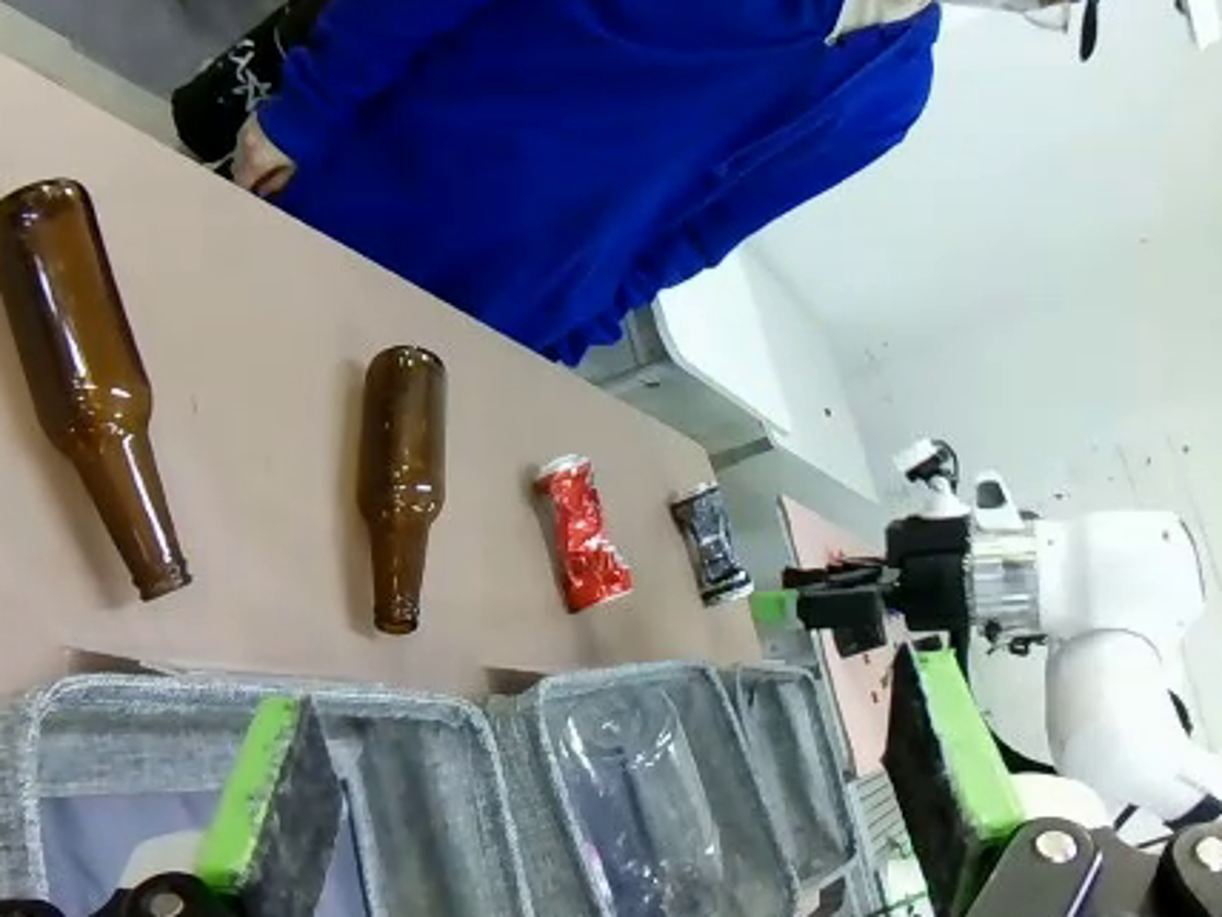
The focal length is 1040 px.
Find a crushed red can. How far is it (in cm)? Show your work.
Pixel: (589, 567)
Endpoints: (556, 462), (602, 600)
Span in pixels = sqrt((602 - 556)^2 + (600 - 462)^2) = 145 px
Actual span ≈ 11.9 cm
Depth = focal length * actual span / span in pixels = 1040 * 11.9 / 145 = 85.4 cm
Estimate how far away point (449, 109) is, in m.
0.876
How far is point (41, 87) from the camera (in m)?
0.490
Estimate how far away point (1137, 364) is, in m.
3.250
